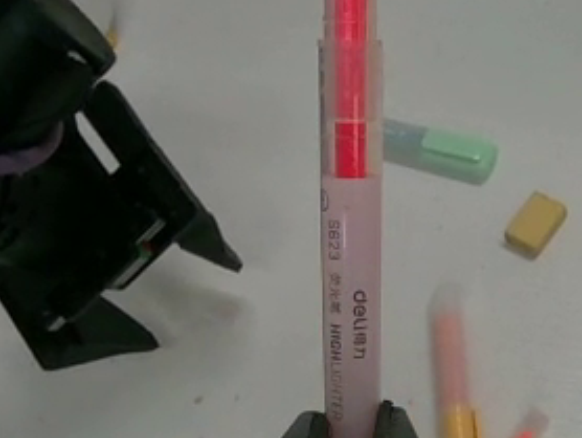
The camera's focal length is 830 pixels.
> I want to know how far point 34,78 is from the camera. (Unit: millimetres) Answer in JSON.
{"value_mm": 316}
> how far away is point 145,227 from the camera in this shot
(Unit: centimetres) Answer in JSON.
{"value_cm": 40.6}
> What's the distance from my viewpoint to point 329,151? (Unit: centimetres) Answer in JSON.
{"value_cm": 13.4}
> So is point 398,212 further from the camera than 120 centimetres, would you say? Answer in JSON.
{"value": false}
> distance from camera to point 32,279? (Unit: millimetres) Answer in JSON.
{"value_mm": 409}
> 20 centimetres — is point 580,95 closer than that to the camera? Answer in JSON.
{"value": false}
